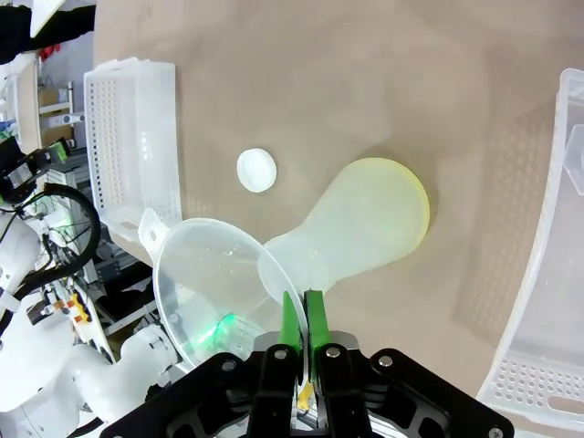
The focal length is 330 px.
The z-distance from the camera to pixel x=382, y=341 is 0.38 m.
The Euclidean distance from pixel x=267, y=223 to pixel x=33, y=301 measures 4.24 m.
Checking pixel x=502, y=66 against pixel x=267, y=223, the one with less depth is pixel x=502, y=66.
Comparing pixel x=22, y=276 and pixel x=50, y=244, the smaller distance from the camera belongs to pixel x=22, y=276.
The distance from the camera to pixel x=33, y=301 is 3.06 m.
